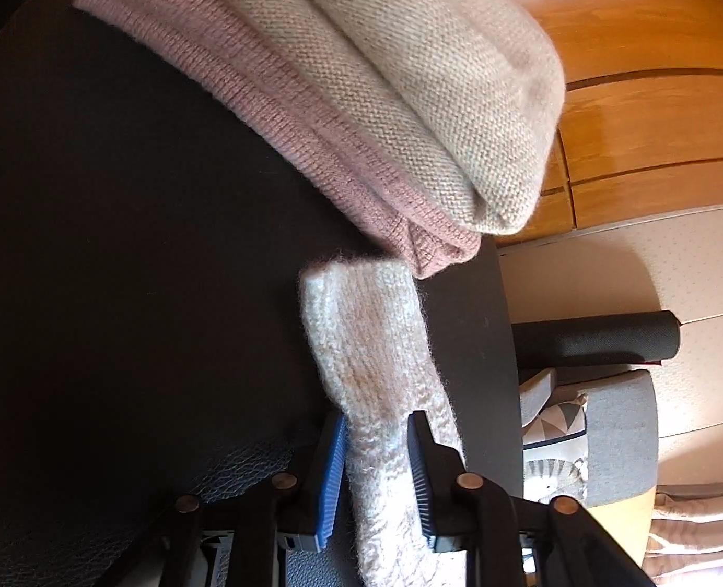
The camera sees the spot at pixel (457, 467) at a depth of 8.1 centimeters.
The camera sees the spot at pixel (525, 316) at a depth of 108.2 centimeters.
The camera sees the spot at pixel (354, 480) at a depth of 11.9 centimeters.
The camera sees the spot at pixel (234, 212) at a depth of 11.1 centimeters.
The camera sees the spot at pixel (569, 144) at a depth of 55.4 centimeters.
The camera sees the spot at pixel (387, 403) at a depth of 13.1 centimeters.
